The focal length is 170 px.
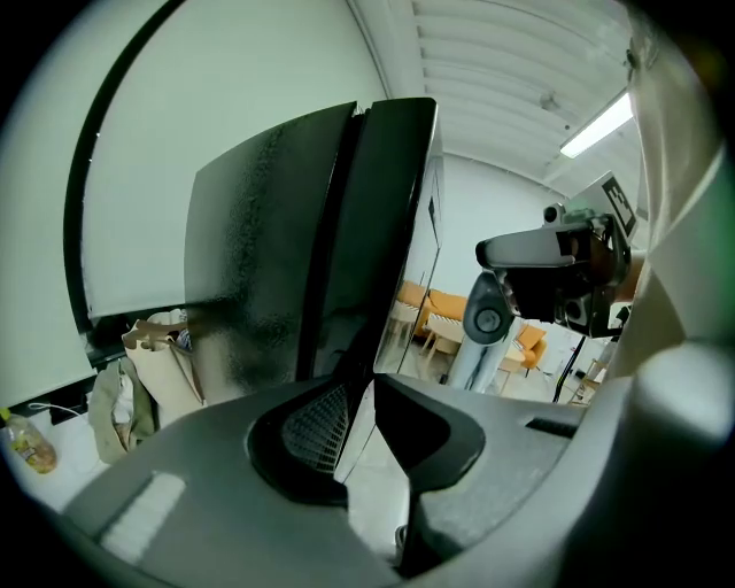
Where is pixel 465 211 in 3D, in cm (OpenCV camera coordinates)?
(141.6, -108.6, 209.0)

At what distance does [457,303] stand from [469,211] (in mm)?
1288

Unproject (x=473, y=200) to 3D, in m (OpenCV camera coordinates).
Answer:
(1.535, -1.251, 2.028)

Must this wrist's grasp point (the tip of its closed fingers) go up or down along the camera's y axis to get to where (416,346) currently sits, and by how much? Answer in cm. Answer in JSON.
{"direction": "down", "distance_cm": 59.9}

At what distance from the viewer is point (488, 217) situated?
6.572 feet

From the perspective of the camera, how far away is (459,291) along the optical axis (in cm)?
229.2

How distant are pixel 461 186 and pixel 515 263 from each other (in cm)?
271.8

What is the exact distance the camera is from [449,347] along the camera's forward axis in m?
1.295

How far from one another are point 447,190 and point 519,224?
114.7cm

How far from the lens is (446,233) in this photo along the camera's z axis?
7.289 ft

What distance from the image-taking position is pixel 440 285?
7.746 feet

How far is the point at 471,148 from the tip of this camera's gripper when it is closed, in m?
3.034

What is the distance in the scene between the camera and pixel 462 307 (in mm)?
2102

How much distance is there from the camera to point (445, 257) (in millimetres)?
2282

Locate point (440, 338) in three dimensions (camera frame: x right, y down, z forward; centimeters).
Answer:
(63.3, 39.7, 133.5)

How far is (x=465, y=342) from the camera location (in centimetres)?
115.6

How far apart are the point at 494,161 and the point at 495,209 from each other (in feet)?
2.282

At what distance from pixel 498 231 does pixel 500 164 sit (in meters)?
0.956

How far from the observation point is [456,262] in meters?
2.248

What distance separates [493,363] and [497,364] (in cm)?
5.0
